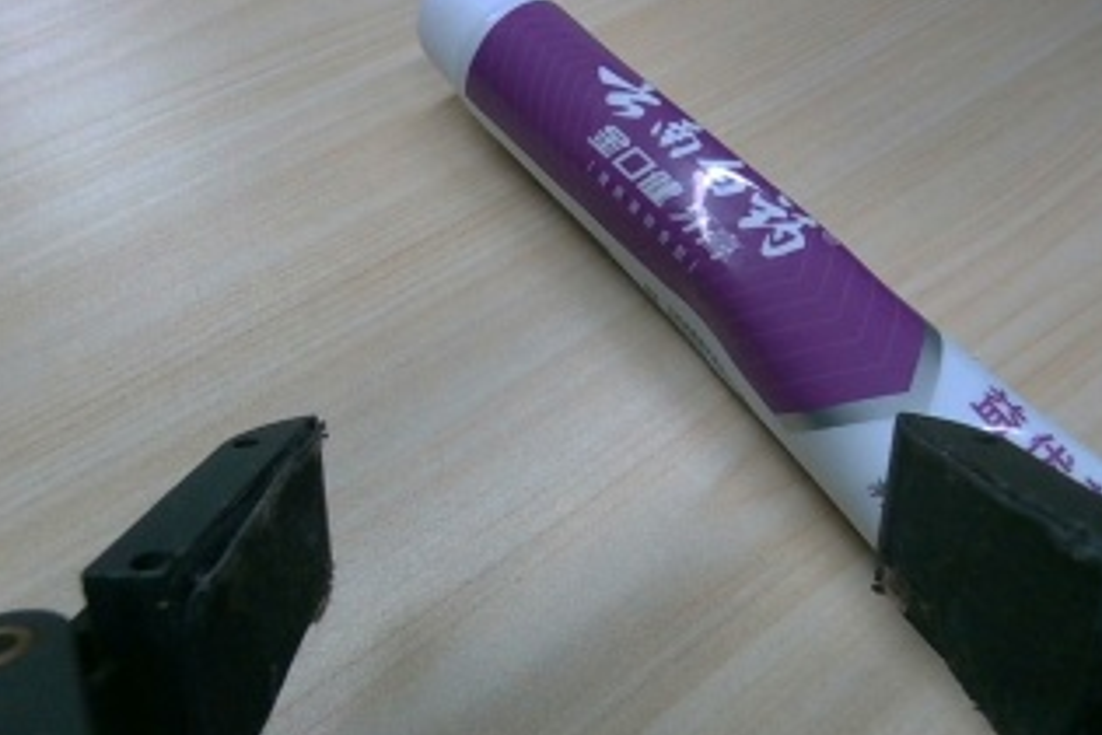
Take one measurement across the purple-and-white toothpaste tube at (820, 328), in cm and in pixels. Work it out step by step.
Physical span: about 3.2 cm
Opposite edges: (752, 412), (868, 271)
Span in the image = sqrt((868 - 752)^2 + (412 - 271)^2) = 183 px
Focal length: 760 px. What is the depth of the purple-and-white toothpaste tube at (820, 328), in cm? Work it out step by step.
Distance = focal length * physical span / span in the image = 760 * 3.2 / 183 = 13.3 cm
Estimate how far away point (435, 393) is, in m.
0.15
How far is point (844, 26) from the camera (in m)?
0.21
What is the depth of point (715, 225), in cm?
13.6
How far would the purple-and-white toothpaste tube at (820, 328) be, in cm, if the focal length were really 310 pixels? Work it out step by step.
Distance = focal length * physical span / span in the image = 310 * 3.2 / 183 = 5.4 cm
